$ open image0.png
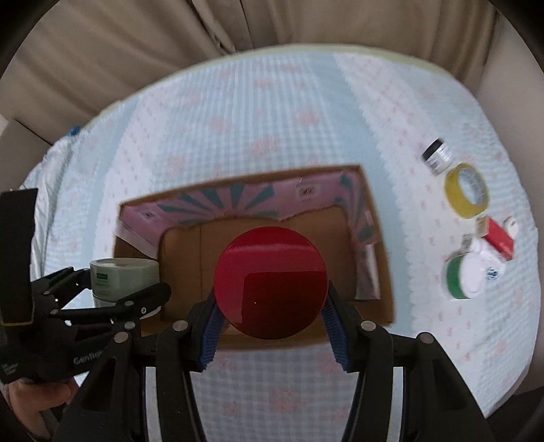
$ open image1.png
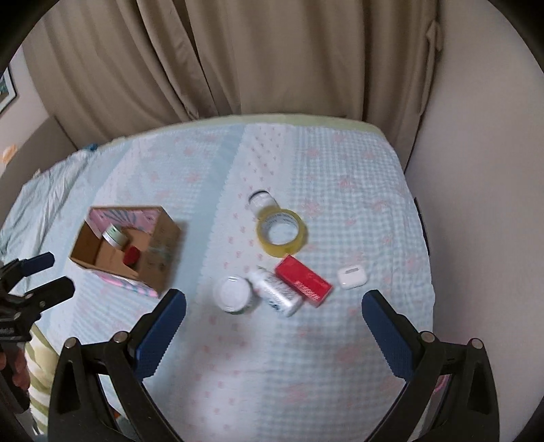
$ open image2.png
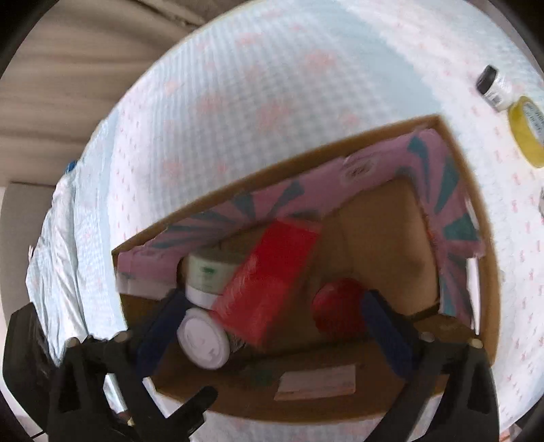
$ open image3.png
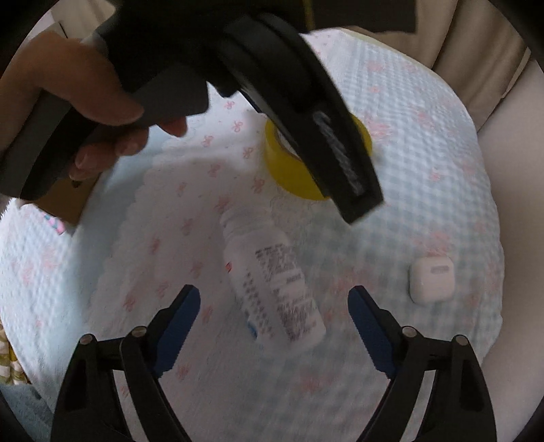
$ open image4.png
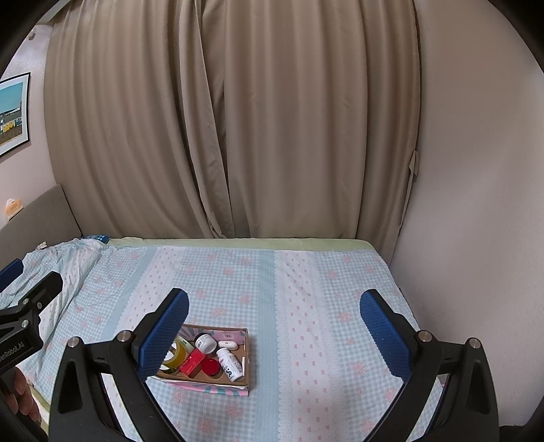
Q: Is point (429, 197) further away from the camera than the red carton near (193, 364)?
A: Yes.
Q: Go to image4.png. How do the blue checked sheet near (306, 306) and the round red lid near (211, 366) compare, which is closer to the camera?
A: Closer: the round red lid
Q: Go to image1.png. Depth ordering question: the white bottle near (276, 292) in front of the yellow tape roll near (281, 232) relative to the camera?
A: Yes.
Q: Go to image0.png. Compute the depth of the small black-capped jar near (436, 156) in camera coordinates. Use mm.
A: Around 247 mm.
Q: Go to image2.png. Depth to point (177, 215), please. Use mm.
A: I'd say 147 mm.
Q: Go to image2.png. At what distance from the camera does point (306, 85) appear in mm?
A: 197 mm.
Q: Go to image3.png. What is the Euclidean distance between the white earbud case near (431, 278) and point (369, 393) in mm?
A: ~113 mm
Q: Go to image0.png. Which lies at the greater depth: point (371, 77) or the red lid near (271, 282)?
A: Point (371, 77) is the farther one.
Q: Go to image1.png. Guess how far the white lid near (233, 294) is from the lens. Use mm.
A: The white lid near (233, 294) sits about 345 mm away.
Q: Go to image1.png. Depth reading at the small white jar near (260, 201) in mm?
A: That's 436 mm.
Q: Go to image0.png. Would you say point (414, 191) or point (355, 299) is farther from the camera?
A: Point (414, 191) is more distant.
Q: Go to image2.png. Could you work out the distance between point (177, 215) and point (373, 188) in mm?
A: Around 164 mm.
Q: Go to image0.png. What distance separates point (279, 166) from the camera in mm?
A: Its depth is about 309 mm.
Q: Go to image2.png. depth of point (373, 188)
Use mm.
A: Close to 166 mm.
